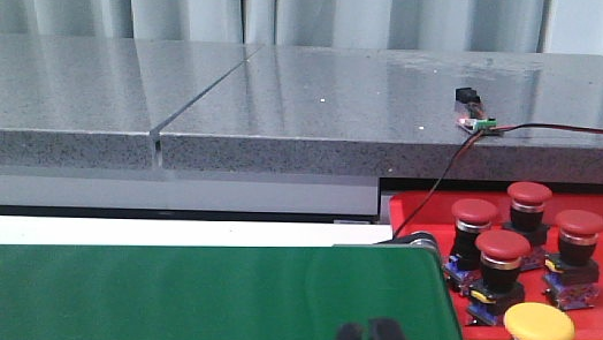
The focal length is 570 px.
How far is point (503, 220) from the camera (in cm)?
59.8
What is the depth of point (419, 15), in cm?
122.5
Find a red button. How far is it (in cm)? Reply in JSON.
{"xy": [472, 211], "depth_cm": 45.7}
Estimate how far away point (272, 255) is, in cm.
39.6
